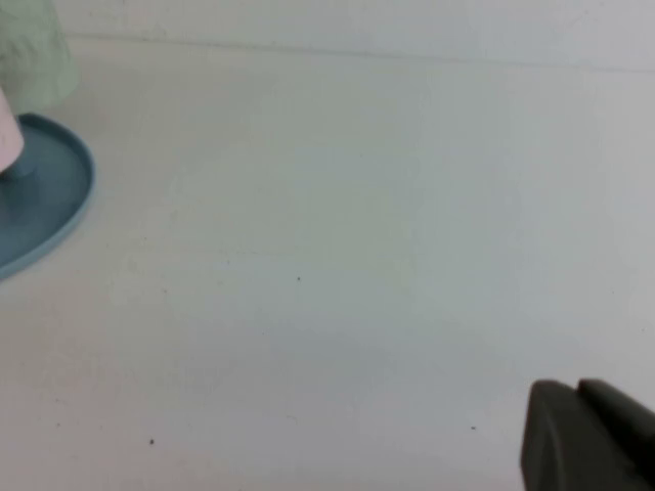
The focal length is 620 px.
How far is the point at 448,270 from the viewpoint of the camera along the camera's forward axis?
14.12 inches

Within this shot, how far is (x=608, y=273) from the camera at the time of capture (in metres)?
0.368

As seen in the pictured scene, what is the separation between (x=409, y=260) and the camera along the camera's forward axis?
36.3 cm

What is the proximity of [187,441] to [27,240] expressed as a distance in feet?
0.524

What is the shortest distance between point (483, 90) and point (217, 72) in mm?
224

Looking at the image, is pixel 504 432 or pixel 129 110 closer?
pixel 504 432

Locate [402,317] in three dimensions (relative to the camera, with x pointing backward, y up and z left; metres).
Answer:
(-0.329, -0.031, -0.041)

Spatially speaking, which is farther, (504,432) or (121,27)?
(121,27)

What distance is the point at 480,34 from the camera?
557 millimetres

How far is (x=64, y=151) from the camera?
41.3 centimetres

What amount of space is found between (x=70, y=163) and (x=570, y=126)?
0.372 m

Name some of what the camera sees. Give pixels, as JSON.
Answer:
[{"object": "pink cup", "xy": [6, 138]}]

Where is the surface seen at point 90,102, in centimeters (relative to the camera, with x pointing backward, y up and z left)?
(-46.7, 11.7, 17.5)

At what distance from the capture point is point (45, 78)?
1.153ft

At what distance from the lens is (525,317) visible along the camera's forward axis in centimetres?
33.6

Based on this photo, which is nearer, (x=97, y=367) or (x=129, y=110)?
(x=97, y=367)

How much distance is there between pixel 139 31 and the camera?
0.551 m

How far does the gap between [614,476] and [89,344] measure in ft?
0.869
